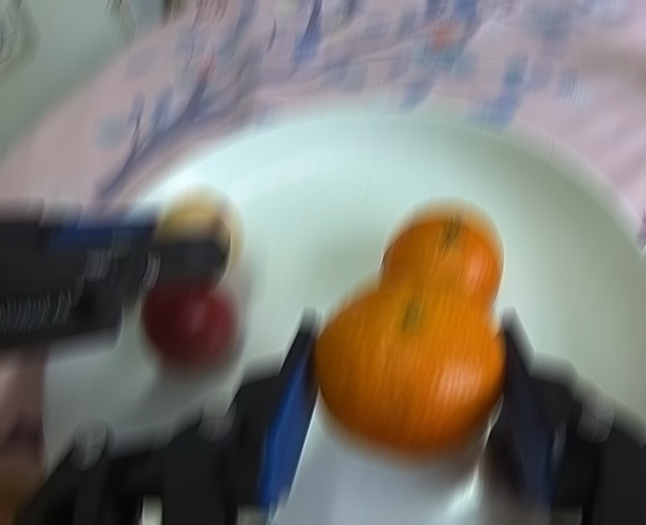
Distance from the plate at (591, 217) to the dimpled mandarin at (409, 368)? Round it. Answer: 5 in.
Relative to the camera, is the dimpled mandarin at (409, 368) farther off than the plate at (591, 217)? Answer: No.
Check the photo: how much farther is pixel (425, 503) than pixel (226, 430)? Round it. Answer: 2 in.
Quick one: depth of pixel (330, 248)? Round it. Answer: 9 in.
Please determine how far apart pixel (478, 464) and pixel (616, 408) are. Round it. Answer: 2 in.
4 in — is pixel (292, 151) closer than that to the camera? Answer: No.
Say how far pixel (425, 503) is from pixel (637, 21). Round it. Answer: 17 in.
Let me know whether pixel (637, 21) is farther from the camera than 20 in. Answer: No.
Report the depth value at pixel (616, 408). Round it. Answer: 5 in.
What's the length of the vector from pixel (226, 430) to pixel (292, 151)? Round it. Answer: 7 in.
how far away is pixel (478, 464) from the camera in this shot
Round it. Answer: 6 in.
